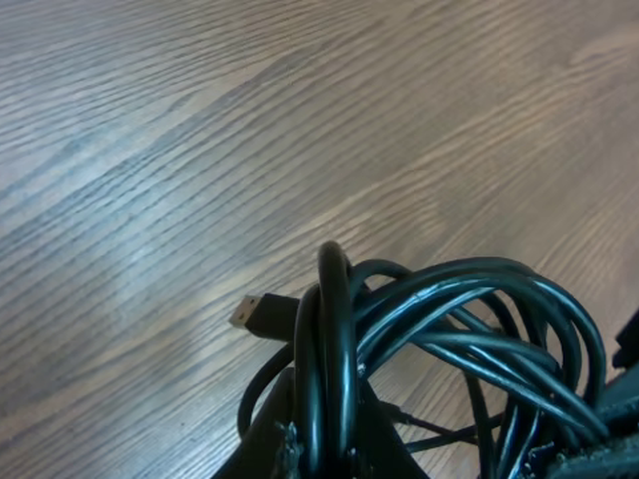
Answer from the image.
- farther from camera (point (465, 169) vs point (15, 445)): point (465, 169)
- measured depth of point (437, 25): 41.0 cm
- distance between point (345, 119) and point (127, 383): 24.8 cm
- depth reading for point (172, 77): 29.3 cm
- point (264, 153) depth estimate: 31.9 cm
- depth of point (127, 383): 26.6 cm
